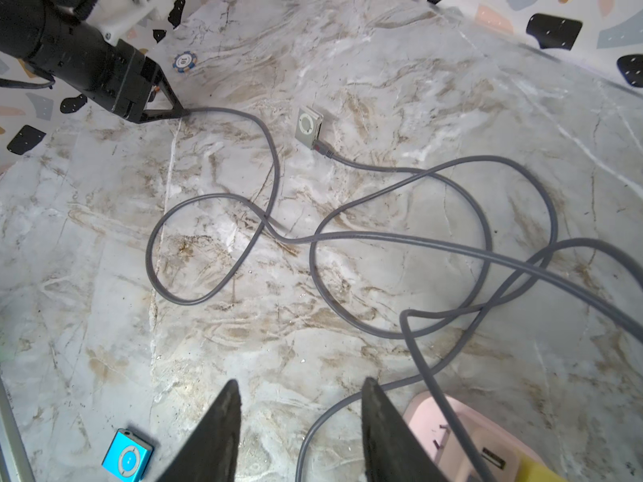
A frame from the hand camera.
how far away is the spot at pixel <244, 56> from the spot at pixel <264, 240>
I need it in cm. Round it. 29 cm.
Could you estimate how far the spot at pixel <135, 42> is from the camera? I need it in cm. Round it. 48 cm.
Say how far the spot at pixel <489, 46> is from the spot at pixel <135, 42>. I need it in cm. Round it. 58 cm.
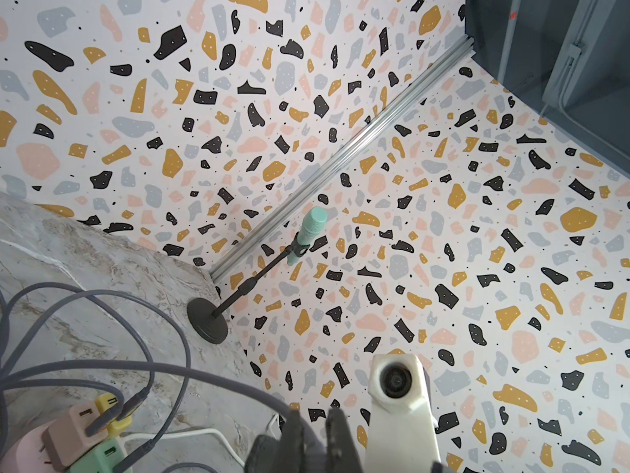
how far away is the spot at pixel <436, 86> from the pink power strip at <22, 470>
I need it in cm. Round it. 103 cm.
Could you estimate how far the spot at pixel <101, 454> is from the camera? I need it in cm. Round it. 27 cm.
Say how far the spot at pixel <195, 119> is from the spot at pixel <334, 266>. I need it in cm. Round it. 45 cm.
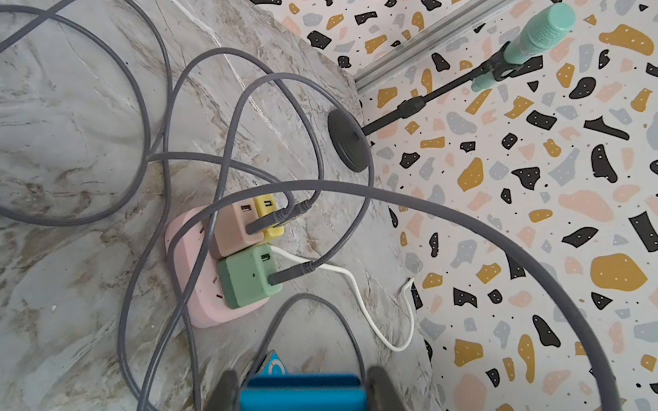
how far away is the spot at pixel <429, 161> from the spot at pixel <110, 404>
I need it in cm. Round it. 66 cm.
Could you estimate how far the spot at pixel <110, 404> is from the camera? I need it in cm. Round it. 28 cm.
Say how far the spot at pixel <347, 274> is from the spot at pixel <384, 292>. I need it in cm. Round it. 11 cm.
